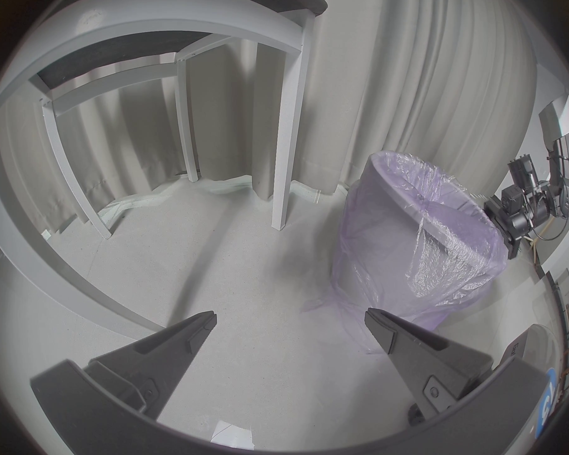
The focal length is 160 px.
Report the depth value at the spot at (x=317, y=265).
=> The depth is 0.339 m.
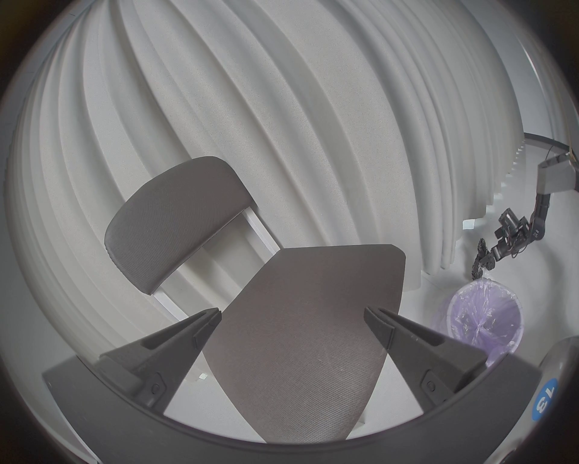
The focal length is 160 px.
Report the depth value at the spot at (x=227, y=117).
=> The depth is 0.309 m.
